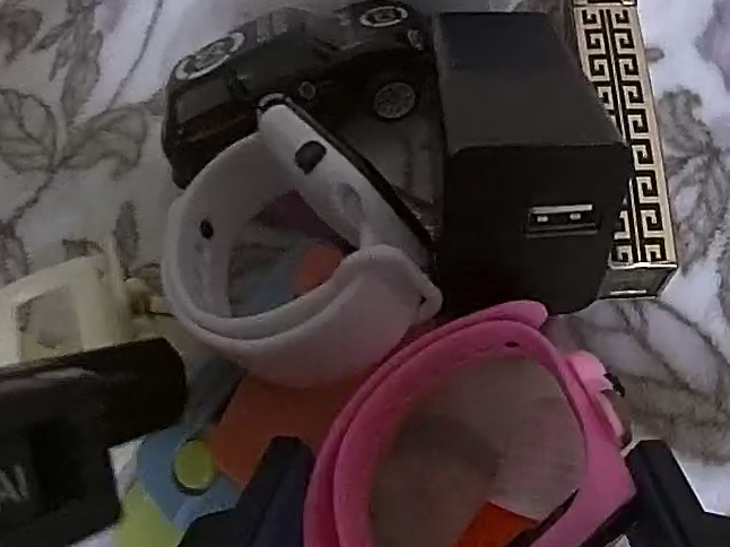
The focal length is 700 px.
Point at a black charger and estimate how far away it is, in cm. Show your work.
Position in the image: (533, 153)
Edges: (442, 163), (629, 163)
Size in pixels = 629 − 442 = 187 px
Actual size ≈ 3.0 cm
Distance = focal length × actual size ÷ size in pixels = 700 × 3.0 ÷ 187 = 11.2 cm
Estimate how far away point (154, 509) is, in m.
0.136
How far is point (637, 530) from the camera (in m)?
0.105
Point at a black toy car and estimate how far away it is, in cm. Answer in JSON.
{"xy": [364, 55], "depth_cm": 15.3}
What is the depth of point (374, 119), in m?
0.162
